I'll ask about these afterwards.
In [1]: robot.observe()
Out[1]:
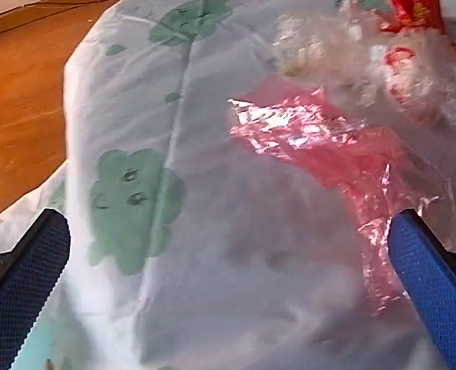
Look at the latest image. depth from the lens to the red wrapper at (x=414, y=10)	215 millimetres
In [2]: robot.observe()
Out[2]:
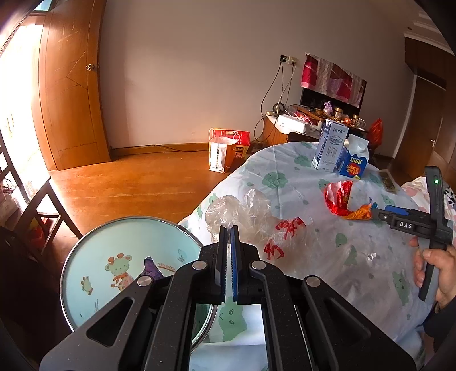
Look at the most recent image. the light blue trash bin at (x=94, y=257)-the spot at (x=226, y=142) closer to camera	The light blue trash bin at (x=94, y=257)
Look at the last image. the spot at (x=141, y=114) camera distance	1407 millimetres
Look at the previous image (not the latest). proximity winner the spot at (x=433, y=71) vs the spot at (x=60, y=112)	The spot at (x=433, y=71)
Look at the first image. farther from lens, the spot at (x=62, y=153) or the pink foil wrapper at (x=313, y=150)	The spot at (x=62, y=153)
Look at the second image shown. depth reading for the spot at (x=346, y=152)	388 millimetres
